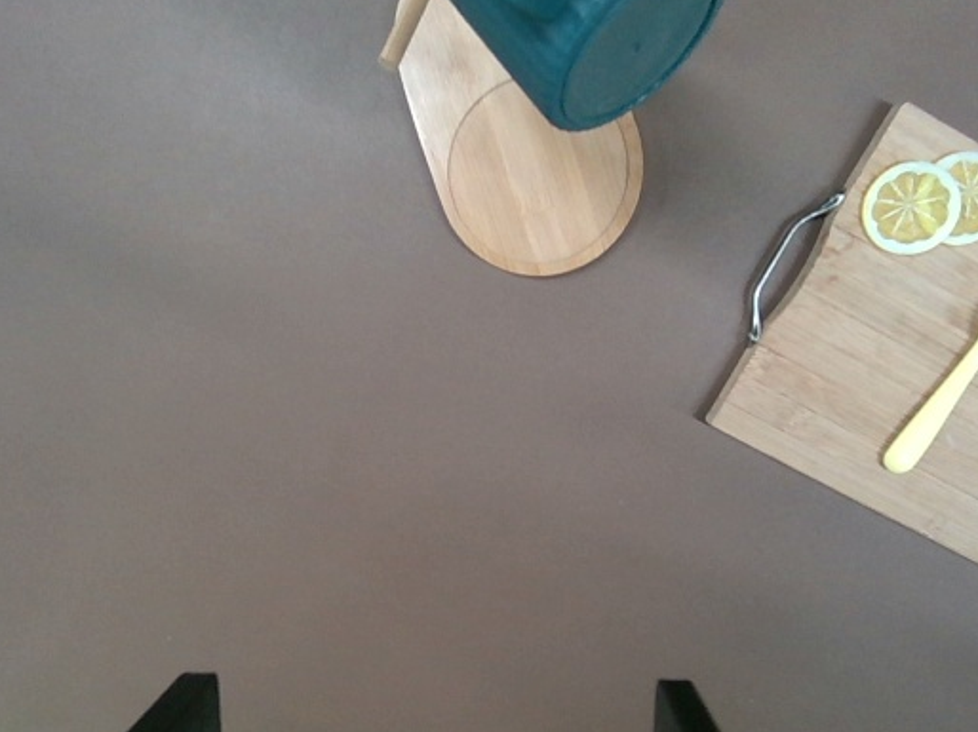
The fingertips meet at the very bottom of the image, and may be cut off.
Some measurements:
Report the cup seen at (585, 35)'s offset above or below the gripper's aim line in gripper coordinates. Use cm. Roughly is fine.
up: 18 centimeters

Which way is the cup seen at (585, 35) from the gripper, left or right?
right

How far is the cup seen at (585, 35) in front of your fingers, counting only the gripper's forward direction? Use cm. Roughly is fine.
approx. 8 centimeters

